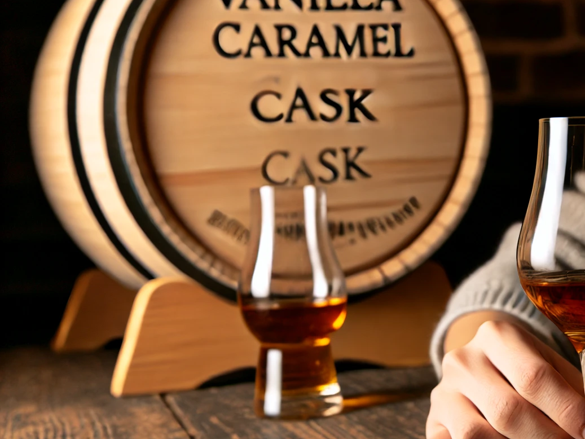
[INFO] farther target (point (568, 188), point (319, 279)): point (319, 279)
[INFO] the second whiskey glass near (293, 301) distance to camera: 79.4 cm
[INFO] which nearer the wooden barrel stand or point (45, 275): the wooden barrel stand
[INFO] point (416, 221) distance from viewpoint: 93.7 cm
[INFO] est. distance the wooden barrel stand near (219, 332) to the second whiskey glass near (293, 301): 12.7 cm
